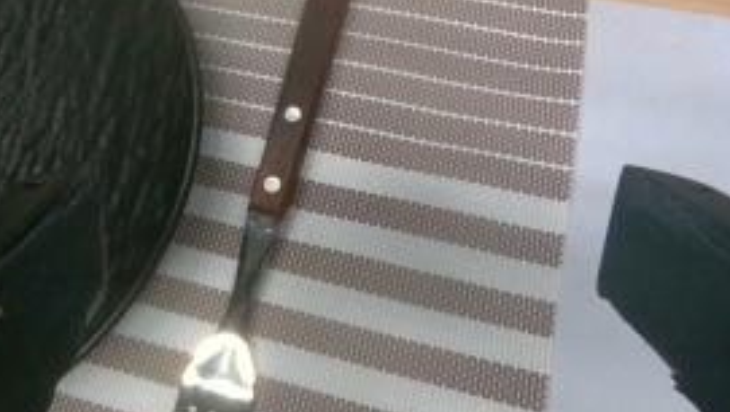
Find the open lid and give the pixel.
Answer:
not in frame
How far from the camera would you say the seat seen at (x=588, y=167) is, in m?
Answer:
not in the image
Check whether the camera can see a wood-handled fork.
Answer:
yes
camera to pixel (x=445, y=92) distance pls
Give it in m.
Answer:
0.220
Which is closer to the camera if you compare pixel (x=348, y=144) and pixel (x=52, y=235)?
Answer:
pixel (x=52, y=235)
